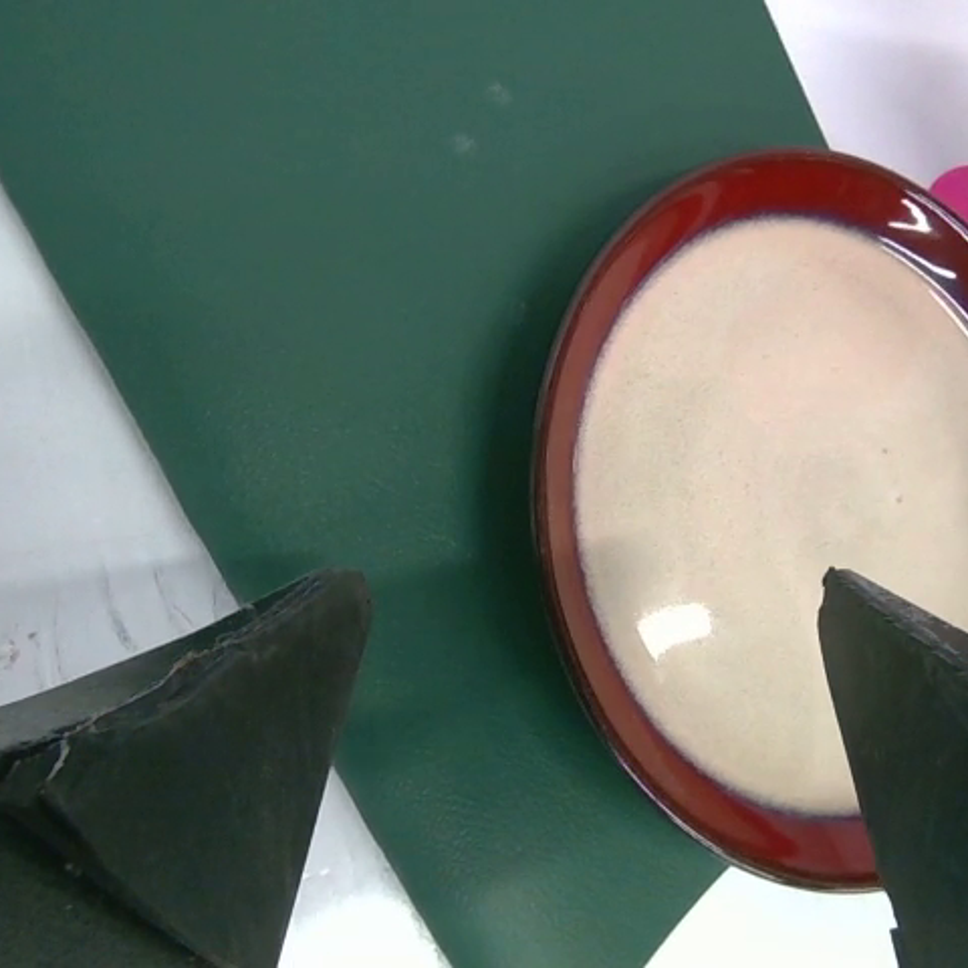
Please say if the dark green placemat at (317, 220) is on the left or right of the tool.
That's left.
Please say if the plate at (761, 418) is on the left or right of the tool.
That's right.
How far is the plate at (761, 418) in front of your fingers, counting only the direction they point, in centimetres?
Looks like 7.5 centimetres.
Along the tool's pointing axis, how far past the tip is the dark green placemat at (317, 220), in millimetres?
Roughly 81 millimetres.
